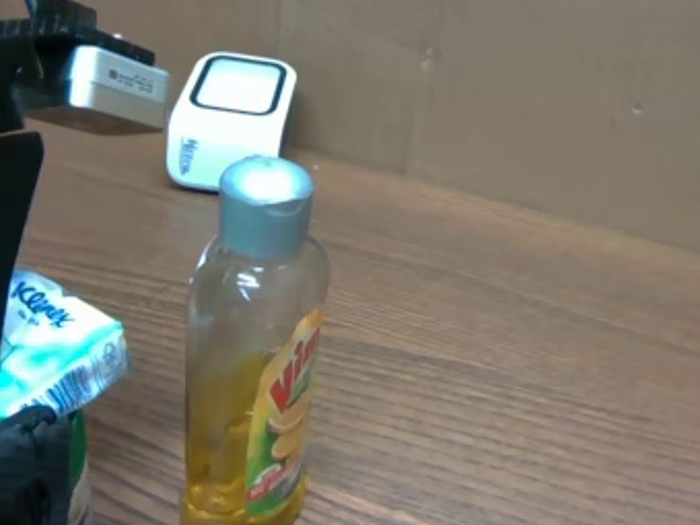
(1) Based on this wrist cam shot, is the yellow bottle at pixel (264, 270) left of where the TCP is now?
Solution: yes
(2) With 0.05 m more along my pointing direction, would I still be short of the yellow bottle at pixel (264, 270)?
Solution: yes
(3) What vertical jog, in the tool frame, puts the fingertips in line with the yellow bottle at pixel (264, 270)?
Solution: down: 0.043 m
